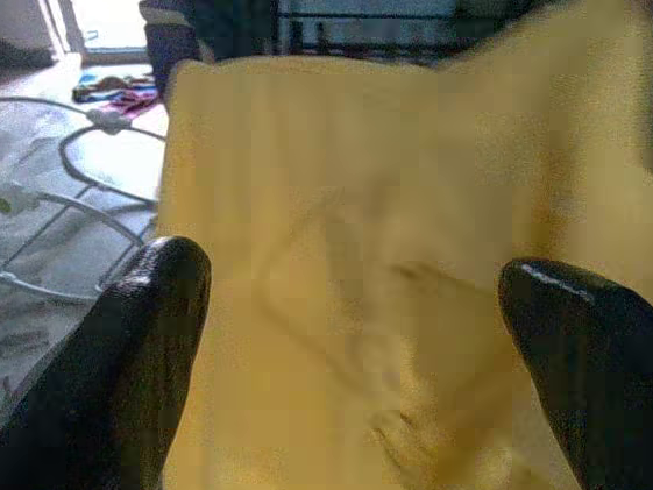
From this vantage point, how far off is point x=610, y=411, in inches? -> 2.7 in.
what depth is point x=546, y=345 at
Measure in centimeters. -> 8.4 cm.
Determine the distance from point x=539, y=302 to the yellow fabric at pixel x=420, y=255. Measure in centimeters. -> 16.0 cm.
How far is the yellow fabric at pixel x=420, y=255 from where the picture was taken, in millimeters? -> 247 mm.
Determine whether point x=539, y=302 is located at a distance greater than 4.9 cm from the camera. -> Yep.
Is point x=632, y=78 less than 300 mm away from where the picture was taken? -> Yep.
